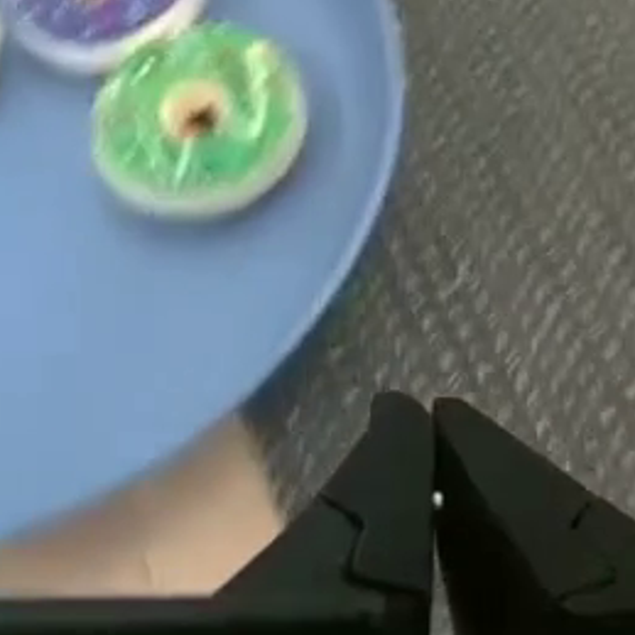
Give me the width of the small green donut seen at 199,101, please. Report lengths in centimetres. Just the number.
4.7
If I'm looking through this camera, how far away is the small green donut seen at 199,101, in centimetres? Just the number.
18.1
